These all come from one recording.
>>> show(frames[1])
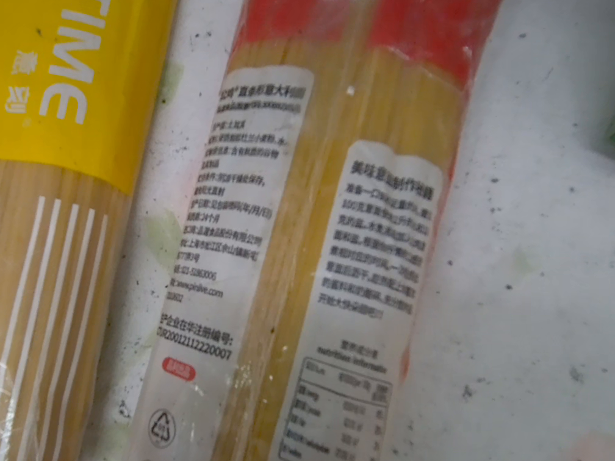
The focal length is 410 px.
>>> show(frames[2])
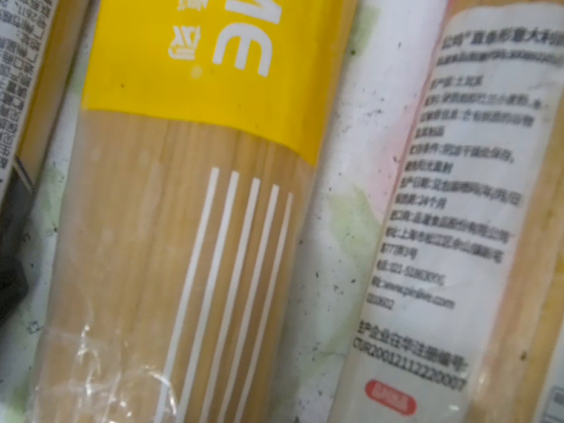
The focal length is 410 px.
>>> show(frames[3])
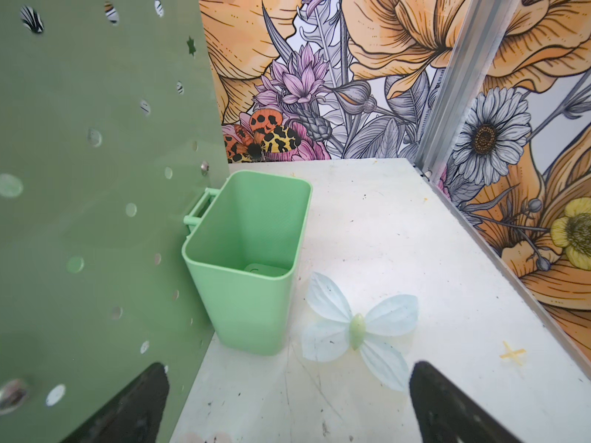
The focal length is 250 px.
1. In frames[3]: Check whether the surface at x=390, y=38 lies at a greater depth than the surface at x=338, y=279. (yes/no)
yes
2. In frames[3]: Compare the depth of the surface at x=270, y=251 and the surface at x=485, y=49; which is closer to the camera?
surface at x=270, y=251
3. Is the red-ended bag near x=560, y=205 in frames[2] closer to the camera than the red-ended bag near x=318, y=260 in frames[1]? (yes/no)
yes
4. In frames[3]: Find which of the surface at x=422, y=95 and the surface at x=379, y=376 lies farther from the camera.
surface at x=422, y=95
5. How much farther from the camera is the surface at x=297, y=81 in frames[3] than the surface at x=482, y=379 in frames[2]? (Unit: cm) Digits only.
30.1
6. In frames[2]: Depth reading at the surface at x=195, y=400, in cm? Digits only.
10.1
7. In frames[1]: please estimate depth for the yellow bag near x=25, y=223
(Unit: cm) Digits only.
12.1
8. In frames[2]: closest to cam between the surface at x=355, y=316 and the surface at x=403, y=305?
surface at x=403, y=305
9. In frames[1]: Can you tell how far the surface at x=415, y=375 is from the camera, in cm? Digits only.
15.5
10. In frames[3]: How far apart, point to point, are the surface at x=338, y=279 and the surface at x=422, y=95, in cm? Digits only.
33.8
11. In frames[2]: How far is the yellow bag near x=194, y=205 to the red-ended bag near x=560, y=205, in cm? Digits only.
8.9
